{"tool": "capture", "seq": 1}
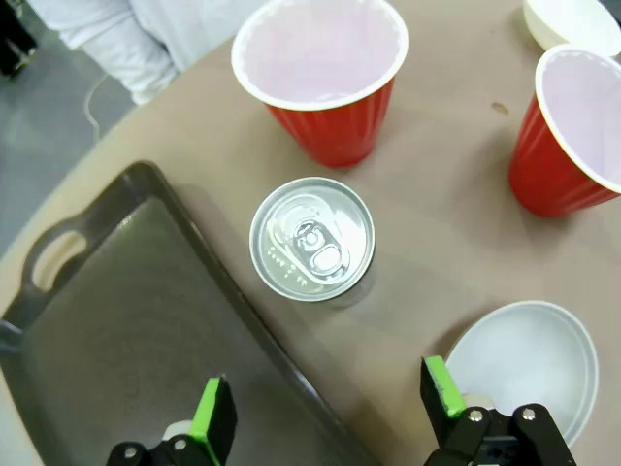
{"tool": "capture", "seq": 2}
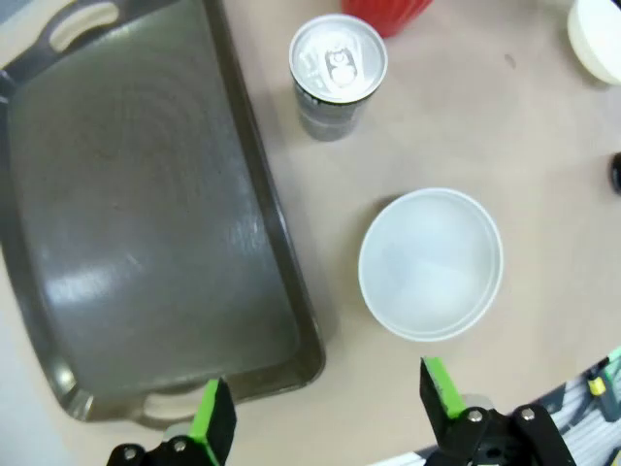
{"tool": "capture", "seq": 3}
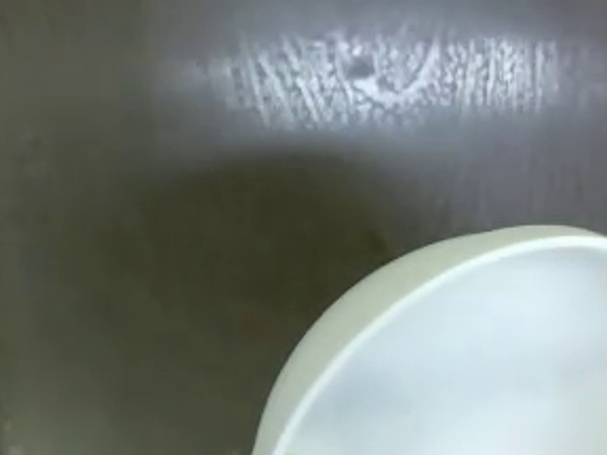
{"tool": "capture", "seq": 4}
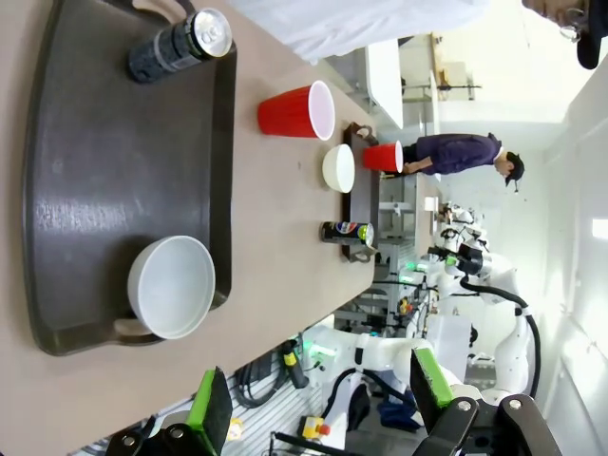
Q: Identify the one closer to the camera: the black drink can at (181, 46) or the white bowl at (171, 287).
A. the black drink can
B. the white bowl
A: A
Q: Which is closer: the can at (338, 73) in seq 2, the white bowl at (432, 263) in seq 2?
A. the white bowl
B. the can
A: B
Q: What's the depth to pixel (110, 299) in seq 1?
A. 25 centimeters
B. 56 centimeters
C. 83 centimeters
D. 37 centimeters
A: A
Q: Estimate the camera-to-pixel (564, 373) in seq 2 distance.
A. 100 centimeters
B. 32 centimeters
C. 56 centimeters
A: B
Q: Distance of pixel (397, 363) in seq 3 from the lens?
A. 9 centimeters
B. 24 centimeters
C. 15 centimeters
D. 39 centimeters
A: C
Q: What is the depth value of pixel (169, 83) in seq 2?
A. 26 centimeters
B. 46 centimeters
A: A
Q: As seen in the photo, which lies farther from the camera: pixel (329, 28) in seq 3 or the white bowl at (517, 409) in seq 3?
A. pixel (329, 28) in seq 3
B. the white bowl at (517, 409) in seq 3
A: A
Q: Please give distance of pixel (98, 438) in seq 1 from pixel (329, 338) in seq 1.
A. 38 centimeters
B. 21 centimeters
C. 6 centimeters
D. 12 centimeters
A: B
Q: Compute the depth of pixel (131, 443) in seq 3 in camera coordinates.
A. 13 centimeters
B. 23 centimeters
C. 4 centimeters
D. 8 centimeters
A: B
